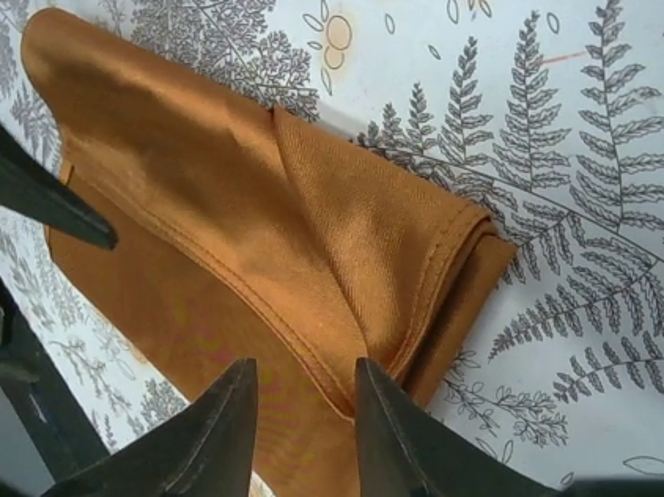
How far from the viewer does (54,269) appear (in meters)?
0.402

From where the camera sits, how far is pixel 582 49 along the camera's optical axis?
154mm

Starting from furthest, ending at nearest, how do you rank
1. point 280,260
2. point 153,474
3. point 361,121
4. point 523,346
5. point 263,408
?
point 263,408, point 280,260, point 361,121, point 523,346, point 153,474

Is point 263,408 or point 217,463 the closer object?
point 217,463

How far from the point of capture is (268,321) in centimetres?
23.7

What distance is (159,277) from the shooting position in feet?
0.971

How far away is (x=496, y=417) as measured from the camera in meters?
0.191

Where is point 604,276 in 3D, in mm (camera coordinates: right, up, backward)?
(70, -7, -160)

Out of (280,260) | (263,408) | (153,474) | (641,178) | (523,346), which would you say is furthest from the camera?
(263,408)

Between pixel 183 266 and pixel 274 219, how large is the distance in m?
0.078

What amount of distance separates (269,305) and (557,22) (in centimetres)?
13.4

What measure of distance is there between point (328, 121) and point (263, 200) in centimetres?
3.7

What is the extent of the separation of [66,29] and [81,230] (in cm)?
10.9

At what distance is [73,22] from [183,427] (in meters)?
0.240

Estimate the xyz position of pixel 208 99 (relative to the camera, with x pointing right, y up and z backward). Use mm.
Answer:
(-45, 54, -228)

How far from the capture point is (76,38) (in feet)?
0.891

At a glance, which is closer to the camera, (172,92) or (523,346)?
(523,346)

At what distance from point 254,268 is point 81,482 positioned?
166 mm

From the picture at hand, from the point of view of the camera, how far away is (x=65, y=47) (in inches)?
10.79

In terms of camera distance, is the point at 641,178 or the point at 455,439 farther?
the point at 641,178

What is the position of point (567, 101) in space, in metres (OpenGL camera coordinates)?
(0.059, 0.037, -0.159)

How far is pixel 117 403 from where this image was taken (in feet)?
1.243

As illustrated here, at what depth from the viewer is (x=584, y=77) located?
0.155 metres
